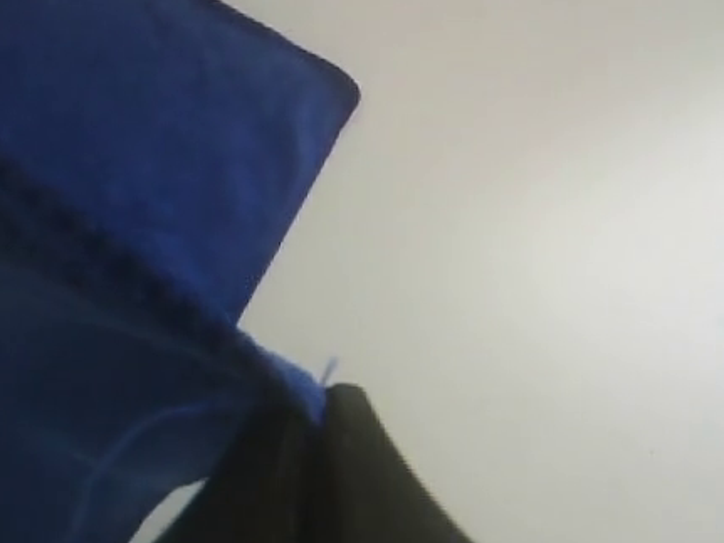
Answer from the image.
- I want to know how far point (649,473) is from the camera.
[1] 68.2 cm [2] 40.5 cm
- 2
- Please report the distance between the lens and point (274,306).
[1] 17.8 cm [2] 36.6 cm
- 2
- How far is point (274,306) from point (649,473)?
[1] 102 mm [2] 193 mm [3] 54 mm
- 2
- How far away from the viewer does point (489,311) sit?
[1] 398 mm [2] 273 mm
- 1
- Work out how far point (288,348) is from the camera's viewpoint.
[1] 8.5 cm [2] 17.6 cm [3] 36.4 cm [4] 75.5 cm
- 3
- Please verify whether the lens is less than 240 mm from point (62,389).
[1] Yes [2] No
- 2
